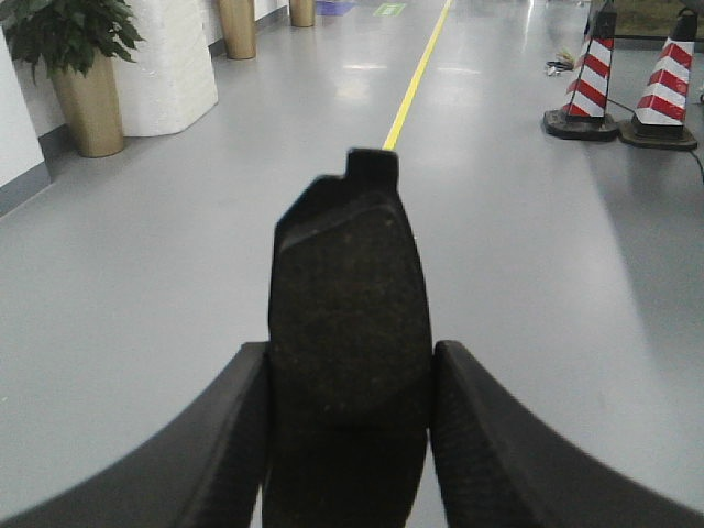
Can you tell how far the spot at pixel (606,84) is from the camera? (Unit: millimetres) around 2898mm
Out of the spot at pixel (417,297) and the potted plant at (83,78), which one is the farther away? the potted plant at (83,78)
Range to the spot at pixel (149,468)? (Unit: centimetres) around 7.1cm
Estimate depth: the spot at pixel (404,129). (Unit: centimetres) around 311.4cm
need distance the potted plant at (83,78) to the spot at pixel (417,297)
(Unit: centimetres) around 288.4cm
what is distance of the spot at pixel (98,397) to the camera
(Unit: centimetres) around 145.9cm
